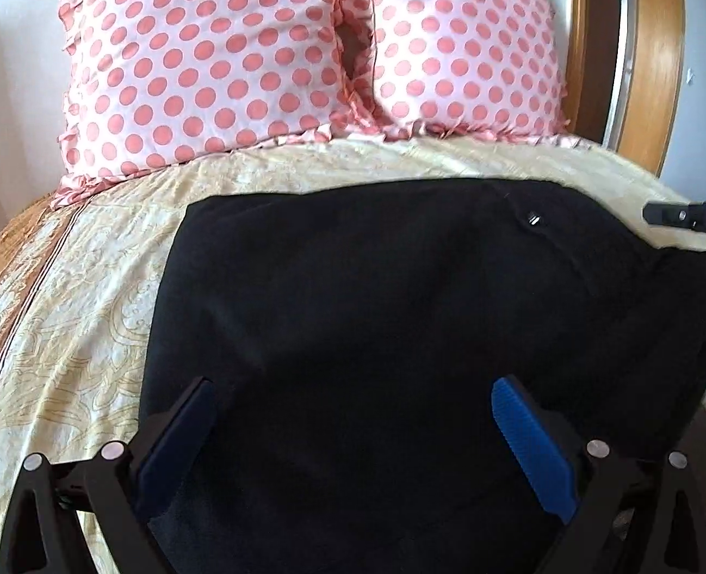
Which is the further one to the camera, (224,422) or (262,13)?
(262,13)

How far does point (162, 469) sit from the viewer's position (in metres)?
0.067

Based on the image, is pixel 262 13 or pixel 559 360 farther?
pixel 262 13

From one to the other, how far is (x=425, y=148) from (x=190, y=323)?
36.6cm

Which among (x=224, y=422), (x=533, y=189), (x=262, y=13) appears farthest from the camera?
(x=262, y=13)

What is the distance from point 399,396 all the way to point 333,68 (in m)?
0.466

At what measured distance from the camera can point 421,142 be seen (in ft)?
1.385

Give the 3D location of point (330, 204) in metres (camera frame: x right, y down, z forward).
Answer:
(-0.014, -0.053, 0.210)

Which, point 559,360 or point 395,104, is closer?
point 559,360

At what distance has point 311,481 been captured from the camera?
0.102 meters

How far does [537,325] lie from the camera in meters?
0.150

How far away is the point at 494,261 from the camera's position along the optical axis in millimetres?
180

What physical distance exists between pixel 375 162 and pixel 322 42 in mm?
225

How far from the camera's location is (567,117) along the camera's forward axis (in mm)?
712

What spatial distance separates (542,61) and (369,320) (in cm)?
60.0

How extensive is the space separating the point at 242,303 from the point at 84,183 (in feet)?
1.470

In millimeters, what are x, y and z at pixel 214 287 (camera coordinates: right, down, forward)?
(-72, 0, 163)

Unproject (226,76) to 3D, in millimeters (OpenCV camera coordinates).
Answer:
(-168, -278, 356)

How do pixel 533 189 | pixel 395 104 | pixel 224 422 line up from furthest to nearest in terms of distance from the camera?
1. pixel 395 104
2. pixel 533 189
3. pixel 224 422

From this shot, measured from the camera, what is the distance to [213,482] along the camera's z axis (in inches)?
3.87

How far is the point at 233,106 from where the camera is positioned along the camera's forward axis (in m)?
0.376

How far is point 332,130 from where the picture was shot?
0.419 m

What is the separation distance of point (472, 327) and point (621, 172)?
560mm
